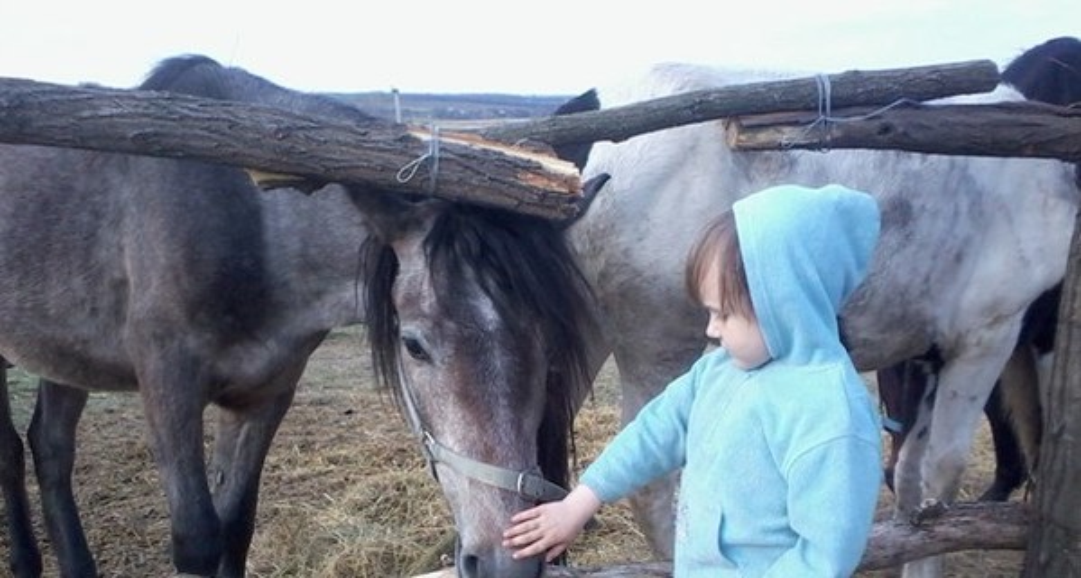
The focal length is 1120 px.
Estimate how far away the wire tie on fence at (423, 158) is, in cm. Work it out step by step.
Edges: (439, 130), (427, 186)
True size ≈ 12.6 cm
Apparent size = √((439 − 427)² + (186 − 130)²) = 57 px
Distance from the camera = focal length × true size / apparent size = 1120 × 12.6 / 57 = 247.6 cm
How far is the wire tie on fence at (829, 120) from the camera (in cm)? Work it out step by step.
Edges: (779, 148), (915, 102)
True size ≈ 36.2 cm
Apparent size = √((915 − 779)² + (148 − 102)²) = 144 px
Distance from the camera = focal length × true size / apparent size = 1120 × 36.2 / 144 = 281.6 cm
